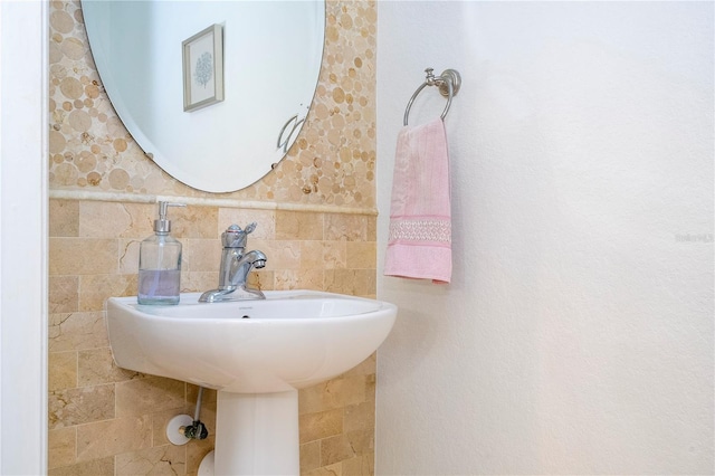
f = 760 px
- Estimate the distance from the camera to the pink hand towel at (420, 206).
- 4.9 feet
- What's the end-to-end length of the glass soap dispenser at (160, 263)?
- 0.6 feet
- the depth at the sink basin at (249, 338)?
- 3.9 feet
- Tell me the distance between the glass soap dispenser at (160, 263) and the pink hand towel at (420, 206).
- 1.7 feet
